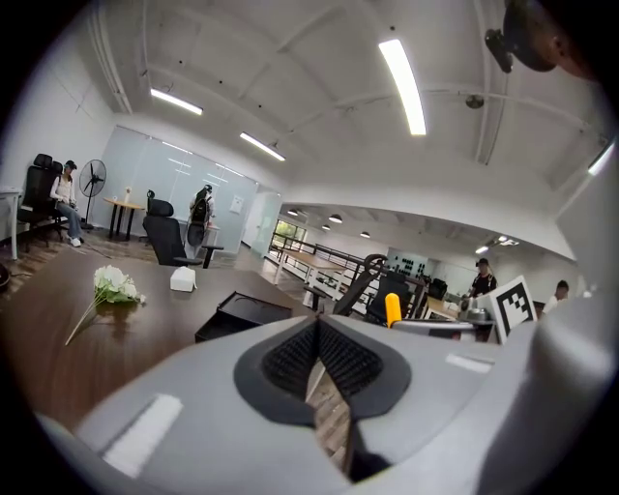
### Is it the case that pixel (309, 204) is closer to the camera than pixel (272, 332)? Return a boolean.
false

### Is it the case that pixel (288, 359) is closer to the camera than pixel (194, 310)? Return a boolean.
true

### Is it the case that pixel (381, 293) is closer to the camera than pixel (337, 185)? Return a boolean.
true

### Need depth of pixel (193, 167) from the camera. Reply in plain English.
Approximately 2.76 m.

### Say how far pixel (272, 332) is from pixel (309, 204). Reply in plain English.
Roughly 4.18 m in a straight line.

